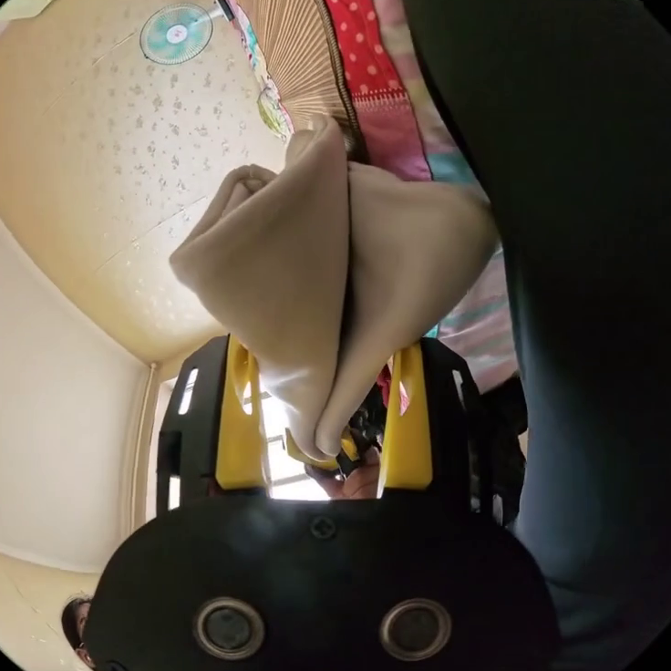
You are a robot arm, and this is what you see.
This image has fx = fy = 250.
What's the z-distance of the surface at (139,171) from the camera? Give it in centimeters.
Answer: 123
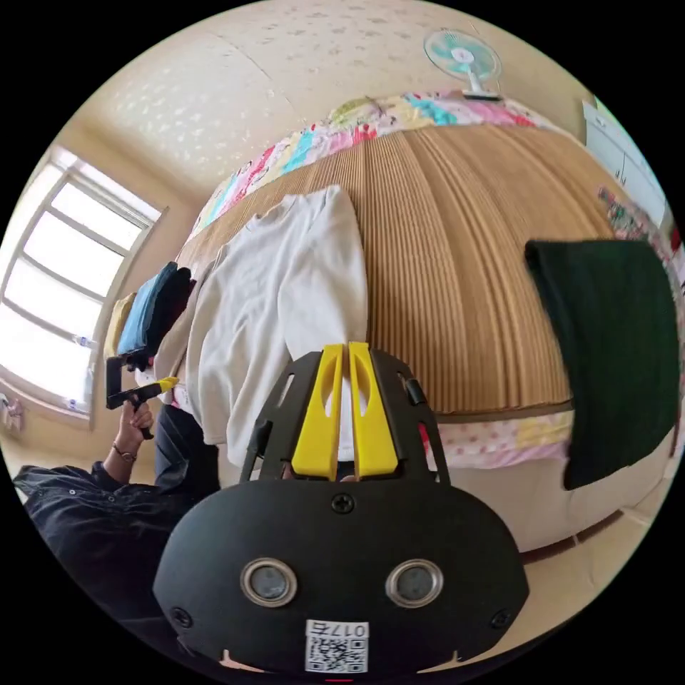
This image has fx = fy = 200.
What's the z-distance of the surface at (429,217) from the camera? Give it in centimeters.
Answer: 29
